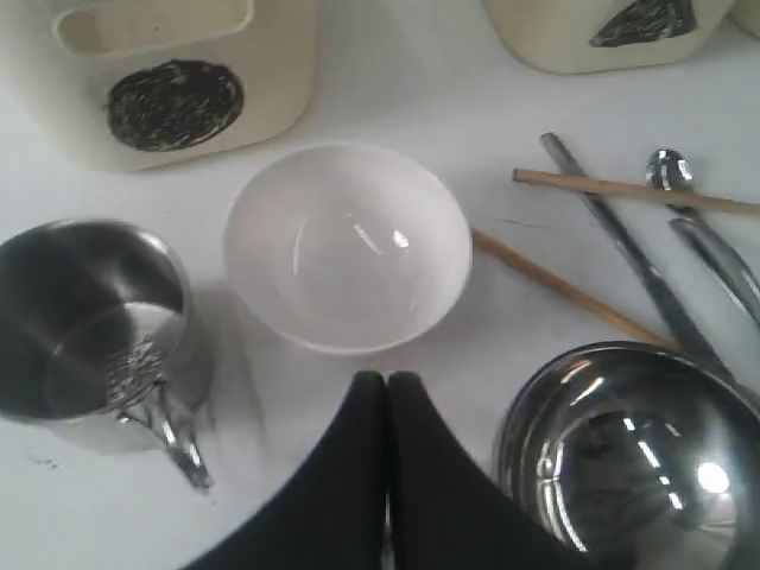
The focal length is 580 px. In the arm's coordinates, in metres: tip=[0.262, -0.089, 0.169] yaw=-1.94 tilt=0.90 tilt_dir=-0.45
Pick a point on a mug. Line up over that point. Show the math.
Mug: pixel (96, 322)
Where the gripper would land: (343, 517)
Offset right in the picture ≈ -0.122 m
Offset up in the picture ≈ 0.085 m
Picture right, in the arm's axes = (cos(yaw), sin(yaw)) = (cos(-1.94), sin(-1.94)) = (-0.361, -0.933)
Picture up, in the arm's axes = (-sin(yaw), cos(yaw)) = (0.933, -0.361)
Move = offset right * picture right + offset up * picture up = -0.122 * (-0.361, -0.933) + 0.085 * (0.933, -0.361) = (0.123, 0.083) m
Goal = tip + move = (0.262, -0.089) + (0.123, 0.083) = (0.385, -0.006) m
Length of the move = sqrt(0.123^2 + 0.083^2) = 0.148 m
Lined up before the move (within 0.02 m)? 0.148 >= 0.02, so no
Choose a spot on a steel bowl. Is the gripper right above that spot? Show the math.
Steel bowl: pixel (629, 456)
Where the gripper would land: (343, 517)
Offset right in the picture ≈ 0.115 m
Offset up in the picture ≈ 0.020 m
Picture right, in the arm's axes = (cos(yaw), sin(yaw)) = (cos(-1.94), sin(-1.94)) = (-0.361, -0.933)
Picture up, in the arm's axes = (-sin(yaw), cos(yaw)) = (0.933, -0.361)
Move = offset right * picture right + offset up * picture up = 0.115 * (-0.361, -0.933) + 0.020 * (0.933, -0.361) = (-0.023, -0.115) m
Goal = tip + move = (0.262, -0.089) + (-0.023, -0.115) = (0.239, -0.204) m
Length of the move = sqrt((-0.023)^2 + (-0.115)^2) = 0.117 m
Lined up (within 0.02 m)? 0.117 >= 0.02, so no
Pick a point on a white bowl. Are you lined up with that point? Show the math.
White bowl: pixel (347, 244)
Where the gripper would land: (343, 517)
Offset right in the picture ≈ -0.002 m
Offset up in the picture ≈ 0.142 m
Picture right, in the arm's axes = (cos(yaw), sin(yaw)) = (cos(-1.94), sin(-1.94)) = (-0.361, -0.933)
Picture up, in the arm's axes = (-sin(yaw), cos(yaw)) = (0.933, -0.361)
Move = offset right * picture right + offset up * picture up = -0.002 * (-0.361, -0.933) + 0.142 * (0.933, -0.361) = (0.133, -0.049) m
Goal = tip + move = (0.262, -0.089) + (0.133, -0.049) = (0.395, -0.138) m
Length of the move = sqrt(0.133^2 + (-0.049)^2) = 0.142 m
Lined up (within 0.02 m)? 0.142 >= 0.02, so no
